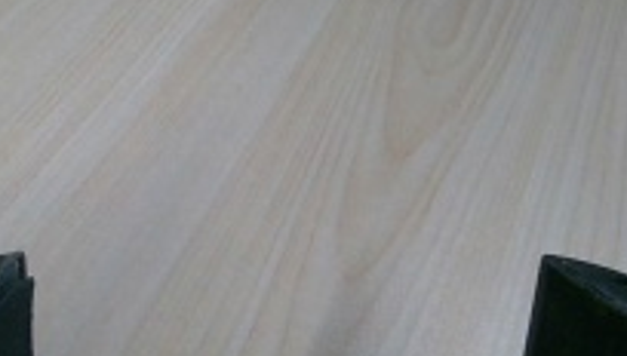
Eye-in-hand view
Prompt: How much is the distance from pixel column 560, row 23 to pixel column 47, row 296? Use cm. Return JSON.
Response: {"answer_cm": 19.0}

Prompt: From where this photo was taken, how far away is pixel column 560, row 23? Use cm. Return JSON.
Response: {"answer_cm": 24.2}

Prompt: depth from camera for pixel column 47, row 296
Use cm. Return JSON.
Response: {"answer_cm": 13.8}

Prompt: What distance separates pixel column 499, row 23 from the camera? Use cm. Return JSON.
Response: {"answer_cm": 23.5}

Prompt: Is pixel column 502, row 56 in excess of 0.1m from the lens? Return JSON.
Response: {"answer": true}

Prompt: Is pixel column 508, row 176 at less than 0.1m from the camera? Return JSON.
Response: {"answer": false}

